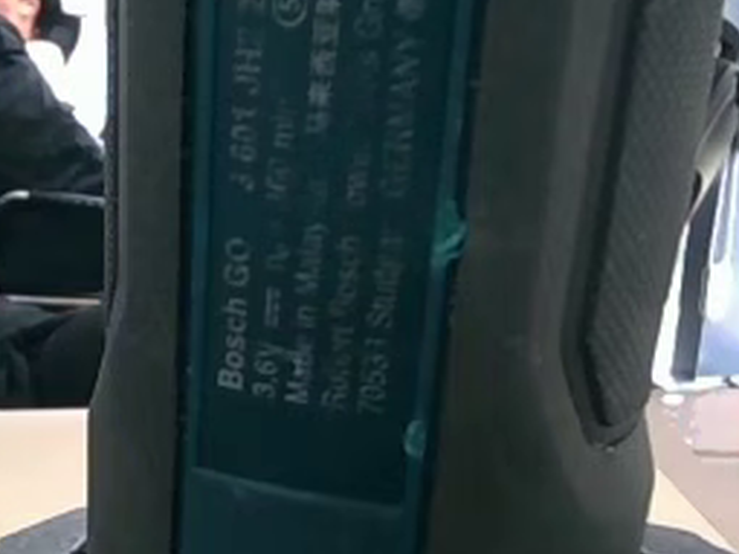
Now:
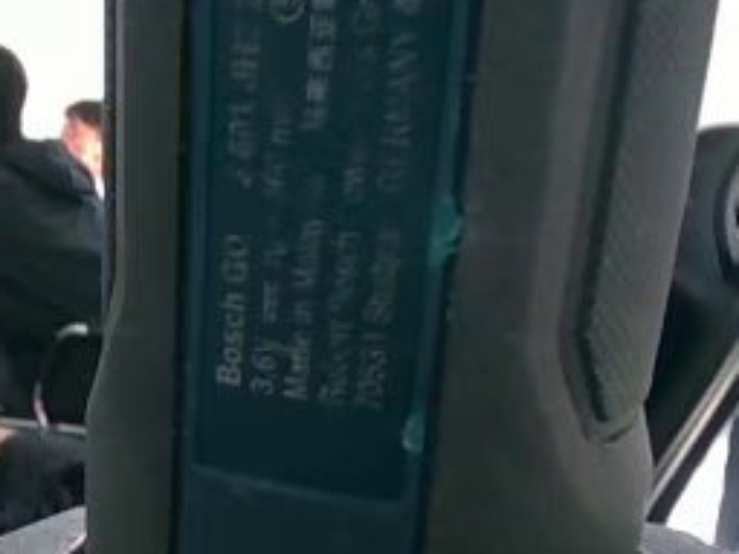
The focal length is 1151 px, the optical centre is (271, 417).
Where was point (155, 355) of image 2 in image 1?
on the gripper
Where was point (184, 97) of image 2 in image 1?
on the gripper
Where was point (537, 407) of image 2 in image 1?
on the gripper
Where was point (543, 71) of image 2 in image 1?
on the gripper
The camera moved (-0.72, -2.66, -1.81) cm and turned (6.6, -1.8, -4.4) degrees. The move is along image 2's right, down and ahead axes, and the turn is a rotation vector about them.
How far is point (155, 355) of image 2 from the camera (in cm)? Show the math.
Same point in image 1: it moves with the camera, so can't triangulate
Estimated depth ≈ 6.6 cm
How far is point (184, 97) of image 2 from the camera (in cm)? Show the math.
Same point in image 1: it moves with the camera, so can't triangulate
Estimated depth ≈ 6.1 cm
